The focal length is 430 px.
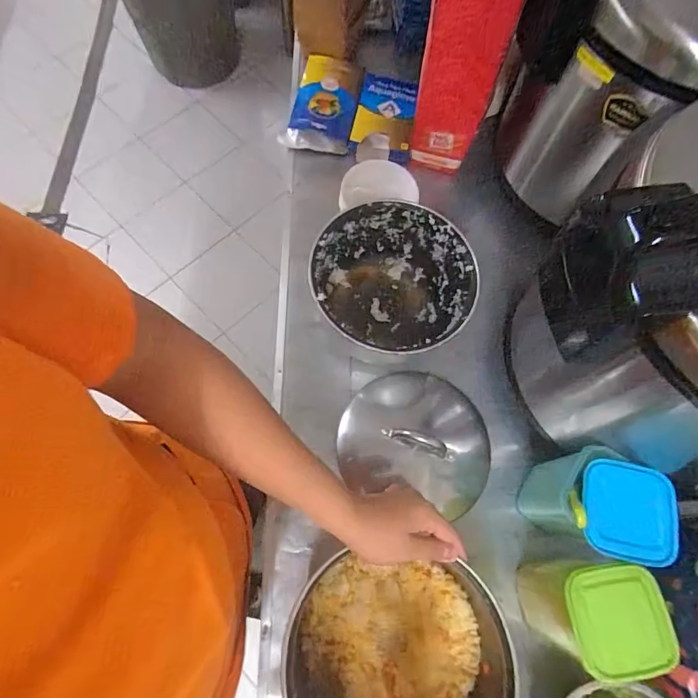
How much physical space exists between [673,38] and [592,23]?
0.091 m

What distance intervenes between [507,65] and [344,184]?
0.292 meters

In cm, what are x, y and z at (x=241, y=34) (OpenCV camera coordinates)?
(-49.0, -143.2, 193.9)

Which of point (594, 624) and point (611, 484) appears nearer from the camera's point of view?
point (594, 624)

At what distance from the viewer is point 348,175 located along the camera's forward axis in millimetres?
709

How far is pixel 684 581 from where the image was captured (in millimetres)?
476

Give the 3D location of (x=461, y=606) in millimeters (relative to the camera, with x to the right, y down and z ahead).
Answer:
(134, 308, 509)

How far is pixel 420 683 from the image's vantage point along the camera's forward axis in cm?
49.8

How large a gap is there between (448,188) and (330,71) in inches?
12.72

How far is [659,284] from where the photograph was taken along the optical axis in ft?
1.068

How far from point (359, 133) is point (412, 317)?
0.365m

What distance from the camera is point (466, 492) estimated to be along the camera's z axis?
63.8 centimetres

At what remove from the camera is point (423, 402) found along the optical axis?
2.257 ft

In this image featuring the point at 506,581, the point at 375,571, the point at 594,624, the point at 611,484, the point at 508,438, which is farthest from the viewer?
the point at 508,438

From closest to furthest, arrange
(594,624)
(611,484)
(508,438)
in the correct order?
(594,624)
(611,484)
(508,438)

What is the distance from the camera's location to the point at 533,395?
64.1 centimetres

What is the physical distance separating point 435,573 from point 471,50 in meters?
0.710

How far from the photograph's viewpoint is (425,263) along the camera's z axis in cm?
71.8

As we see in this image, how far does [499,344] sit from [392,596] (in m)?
0.406

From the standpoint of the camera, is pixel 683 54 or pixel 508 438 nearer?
pixel 683 54

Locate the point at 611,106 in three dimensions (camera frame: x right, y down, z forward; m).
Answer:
(0.327, -0.302, 0.530)

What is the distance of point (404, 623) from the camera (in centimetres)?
52.3

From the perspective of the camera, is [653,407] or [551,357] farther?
[551,357]
